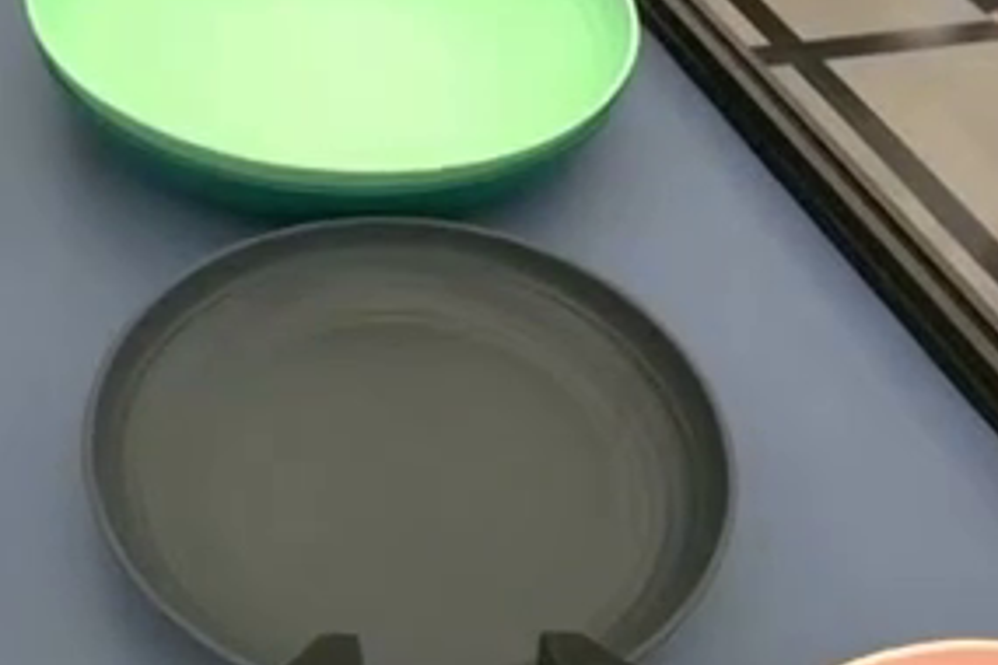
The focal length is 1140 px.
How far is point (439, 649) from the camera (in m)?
0.317
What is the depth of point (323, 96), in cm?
47.3
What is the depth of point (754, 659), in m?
0.323
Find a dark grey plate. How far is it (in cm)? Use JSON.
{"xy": [404, 460], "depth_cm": 35.9}
